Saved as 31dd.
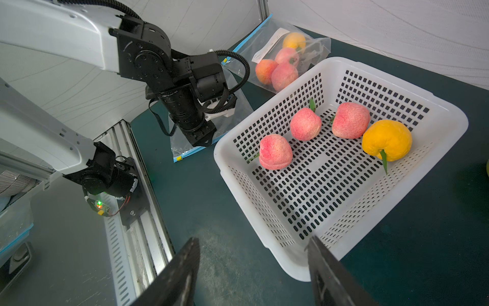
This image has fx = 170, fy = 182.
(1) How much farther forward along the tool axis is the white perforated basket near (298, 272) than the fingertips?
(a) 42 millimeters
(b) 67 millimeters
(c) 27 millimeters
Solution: (b) 67 millimeters
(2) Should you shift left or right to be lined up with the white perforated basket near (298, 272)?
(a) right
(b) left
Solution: (a) right
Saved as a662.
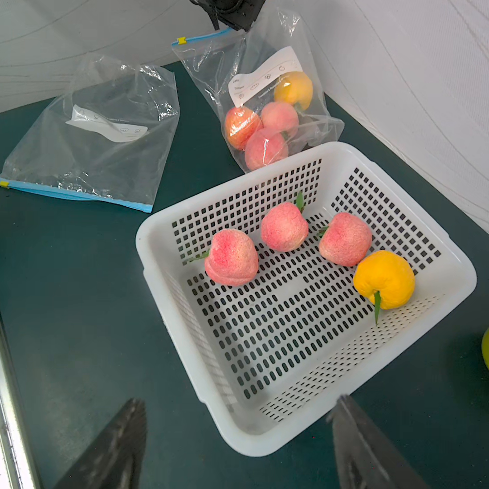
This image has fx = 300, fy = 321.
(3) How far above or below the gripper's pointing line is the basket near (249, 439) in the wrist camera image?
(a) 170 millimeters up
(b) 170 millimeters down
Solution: (b) 170 millimeters down
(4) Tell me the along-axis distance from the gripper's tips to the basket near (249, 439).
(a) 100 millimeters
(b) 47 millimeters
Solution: (a) 100 millimeters
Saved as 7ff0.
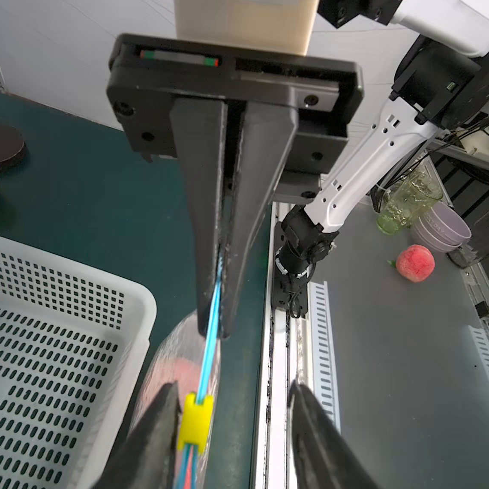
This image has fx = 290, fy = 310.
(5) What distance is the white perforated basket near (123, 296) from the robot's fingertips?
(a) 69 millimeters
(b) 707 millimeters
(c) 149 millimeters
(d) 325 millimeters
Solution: (d) 325 millimeters
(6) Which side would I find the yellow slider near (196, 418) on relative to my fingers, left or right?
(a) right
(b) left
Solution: (b) left
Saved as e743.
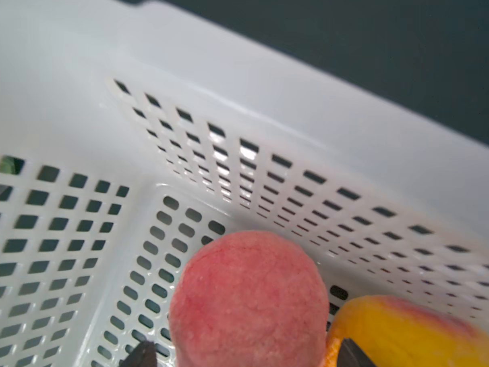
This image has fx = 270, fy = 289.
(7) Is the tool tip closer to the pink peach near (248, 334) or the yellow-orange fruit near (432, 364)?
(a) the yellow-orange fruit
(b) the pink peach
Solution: (b) the pink peach
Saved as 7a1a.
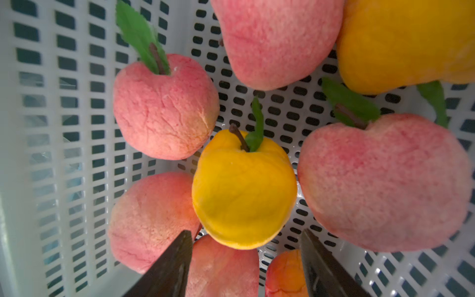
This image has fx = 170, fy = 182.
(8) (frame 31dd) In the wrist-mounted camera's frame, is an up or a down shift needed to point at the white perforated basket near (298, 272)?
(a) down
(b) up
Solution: (a) down
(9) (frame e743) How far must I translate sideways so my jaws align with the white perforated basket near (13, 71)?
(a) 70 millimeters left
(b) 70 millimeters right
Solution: (a) 70 millimeters left
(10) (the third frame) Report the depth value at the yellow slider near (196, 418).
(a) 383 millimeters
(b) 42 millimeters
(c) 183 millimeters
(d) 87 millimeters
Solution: (d) 87 millimeters
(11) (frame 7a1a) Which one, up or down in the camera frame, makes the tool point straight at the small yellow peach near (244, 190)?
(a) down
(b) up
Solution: (b) up
